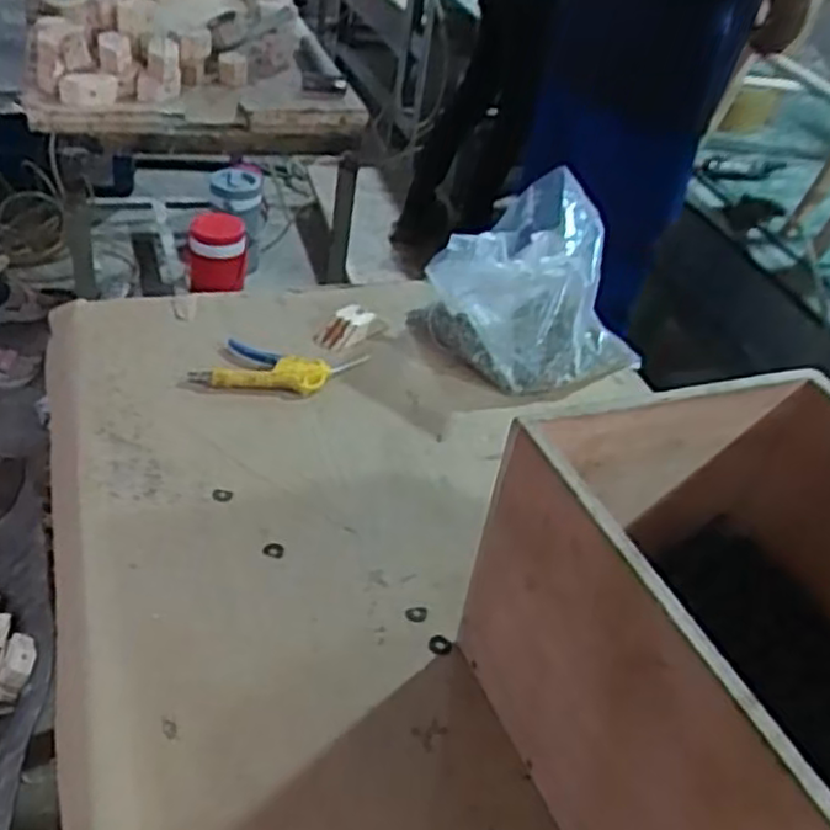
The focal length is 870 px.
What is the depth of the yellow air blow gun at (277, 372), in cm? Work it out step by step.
Edge pixels: (187, 380), (366, 356)
Physical span ≈ 20.0 cm
Span in pixels = √((366 − 187)² + (380 − 356)²) = 181 px
Depth = focal length × physical span ÷ span in pixels = 870 × 20.0 ÷ 181 = 96.1 cm
